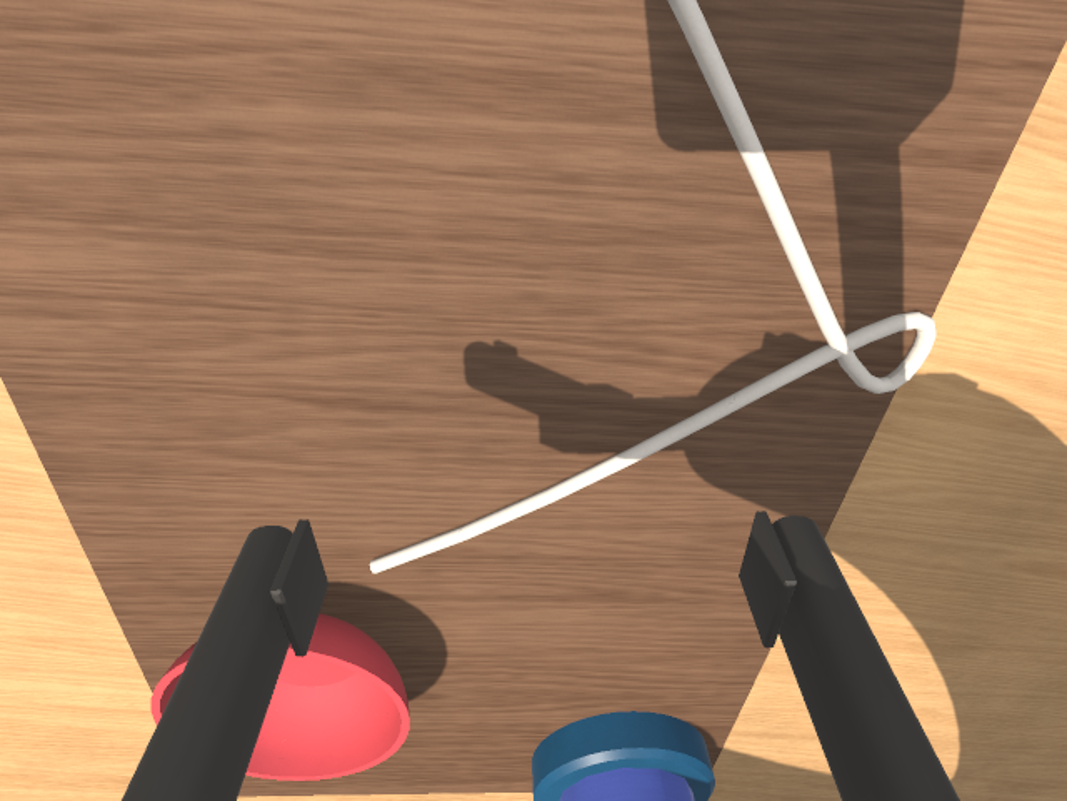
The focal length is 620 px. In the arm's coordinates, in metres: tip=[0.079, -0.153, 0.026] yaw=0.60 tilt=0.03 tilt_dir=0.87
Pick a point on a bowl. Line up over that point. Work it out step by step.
Bowl: at (322, 708)
Spot straight below the gripper: (519, 321)
Error right in the picture: about -0.090 m
Error up in the picture: about -0.176 m
Picture right, in the arm's axes = (cos(yaw), sin(yaw)) = (cos(0.60), sin(0.60)) = (0.825, 0.565)
Picture up, in the arm's axes = (-sin(yaw), cos(yaw)) = (-0.565, 0.825)
Move = error right * picture right + error up * picture up = -0.090 * (0.825, 0.565) + (-0.176) * (-0.565, 0.825) = (0.025, -0.196) m
New position = tip + move = (0.079, -0.153) + (0.025, -0.196) = (0.104, -0.349) m
Length of the move = sqrt(0.025^2 + (-0.196)^2) = 0.198 m
Lined up before the move (within 0.02 m)? 0.198 >= 0.02, so no
